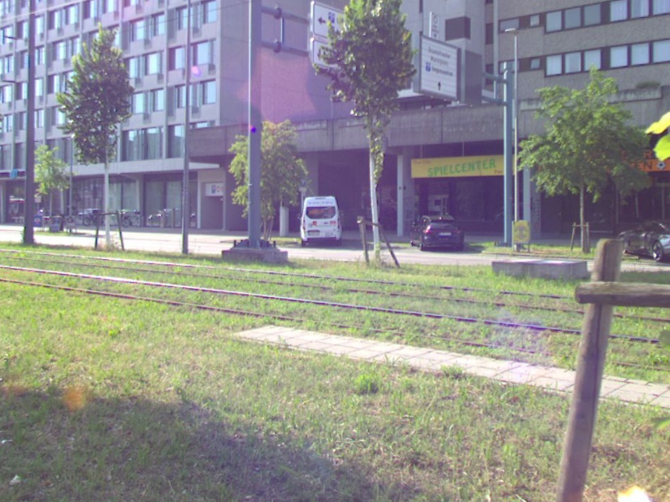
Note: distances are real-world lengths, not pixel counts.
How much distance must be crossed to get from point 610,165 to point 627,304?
62.7ft

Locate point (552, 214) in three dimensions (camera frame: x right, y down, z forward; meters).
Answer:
(12.05, -2.02, 41.72)

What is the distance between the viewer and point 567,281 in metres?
14.1

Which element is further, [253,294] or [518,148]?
[518,148]

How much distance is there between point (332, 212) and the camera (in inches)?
1383

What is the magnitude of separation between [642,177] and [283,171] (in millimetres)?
17194

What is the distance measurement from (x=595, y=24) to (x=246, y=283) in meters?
42.5

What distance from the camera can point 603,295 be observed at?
11964 mm

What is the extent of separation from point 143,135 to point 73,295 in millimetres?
46460

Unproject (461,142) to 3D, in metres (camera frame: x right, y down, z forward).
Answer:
(6.32, -5.33, 37.16)

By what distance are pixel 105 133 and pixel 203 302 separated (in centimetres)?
1442

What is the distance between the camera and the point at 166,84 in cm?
5357

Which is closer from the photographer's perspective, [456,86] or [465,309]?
[465,309]

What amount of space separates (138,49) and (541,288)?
49.2 metres

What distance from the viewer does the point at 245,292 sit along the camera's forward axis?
12269mm

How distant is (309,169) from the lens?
1810 inches

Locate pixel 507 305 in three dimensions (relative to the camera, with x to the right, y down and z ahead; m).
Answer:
(2.45, 0.74, 10.77)

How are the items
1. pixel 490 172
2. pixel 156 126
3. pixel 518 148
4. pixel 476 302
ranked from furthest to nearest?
pixel 156 126, pixel 490 172, pixel 518 148, pixel 476 302

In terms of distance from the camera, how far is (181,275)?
591 inches

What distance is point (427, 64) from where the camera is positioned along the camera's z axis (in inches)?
985

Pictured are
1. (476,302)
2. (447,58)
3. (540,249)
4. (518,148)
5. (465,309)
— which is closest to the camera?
(465,309)

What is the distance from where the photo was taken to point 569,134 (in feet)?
98.1
